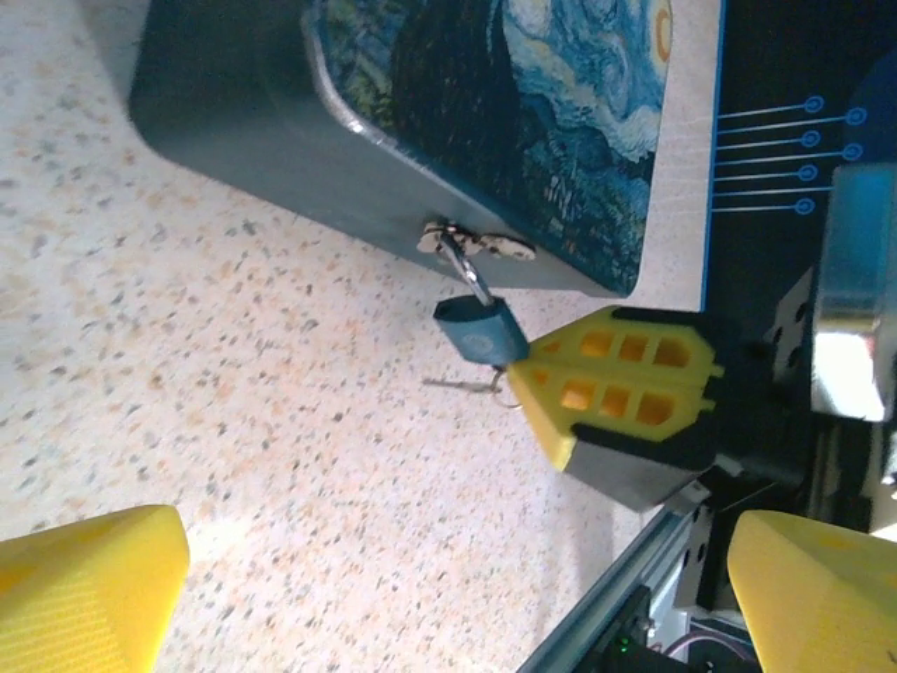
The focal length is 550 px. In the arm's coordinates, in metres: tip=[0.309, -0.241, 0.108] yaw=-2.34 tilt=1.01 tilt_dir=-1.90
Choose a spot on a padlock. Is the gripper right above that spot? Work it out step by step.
Padlock: at (478, 321)
Spot straight below the gripper: (168, 438)
Error right in the image ≈ 0.070 m
Error up in the image ≈ 0.030 m
Image right, in the arm's axes = (cos(yaw), sin(yaw)) = (cos(-2.34), sin(-2.34)) = (-0.696, -0.718)
Image up, in the arm's axes = (-sin(yaw), cos(yaw)) = (0.718, -0.696)
Move = error right × image right + error up × image up = 0.070 × (-0.696, -0.718) + 0.030 × (0.718, -0.696) = (-0.027, -0.071) m
New position = tip + move = (0.309, -0.241) + (-0.027, -0.071) = (0.282, -0.312) m
Length of the move = √((-0.027)² + (-0.071)²) = 0.076 m
Lined up (within 0.02 m)? 0.076 ≥ 0.02, so no
